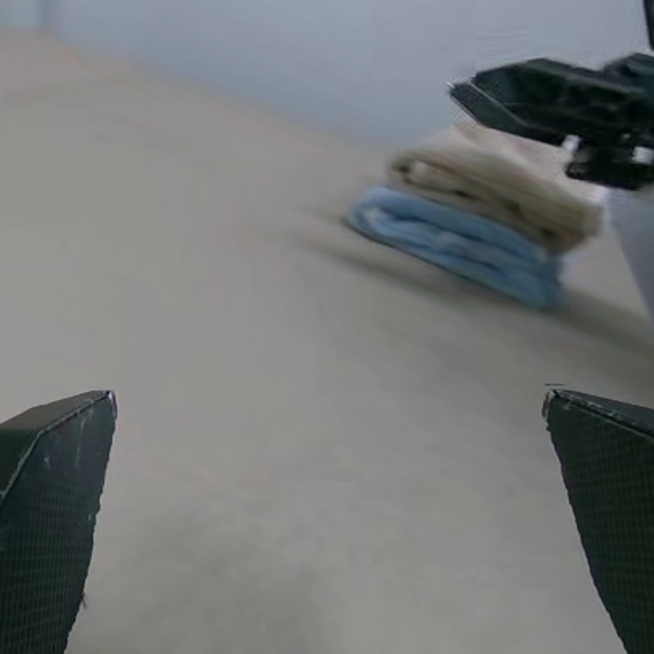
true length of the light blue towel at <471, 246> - 14.9 cm
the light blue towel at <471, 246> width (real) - 4.0 cm
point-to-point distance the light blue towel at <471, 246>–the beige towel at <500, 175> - 5.0 cm
